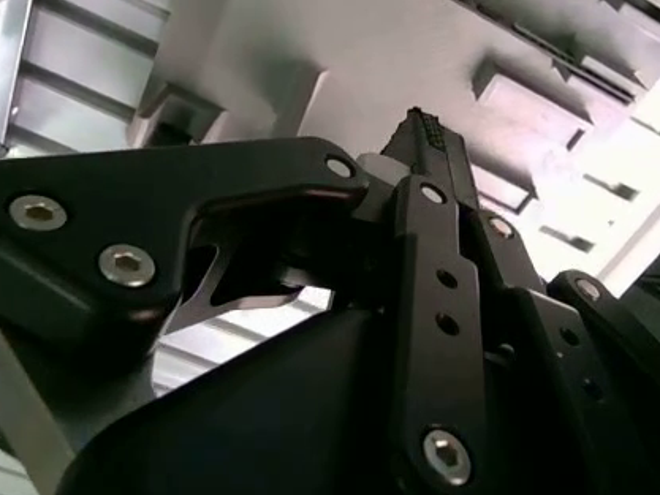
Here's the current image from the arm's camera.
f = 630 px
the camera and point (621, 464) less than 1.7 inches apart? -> nope
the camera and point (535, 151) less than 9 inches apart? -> nope
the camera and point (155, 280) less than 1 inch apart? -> nope
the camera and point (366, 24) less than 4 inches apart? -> nope
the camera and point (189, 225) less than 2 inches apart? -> nope
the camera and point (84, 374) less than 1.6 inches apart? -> nope
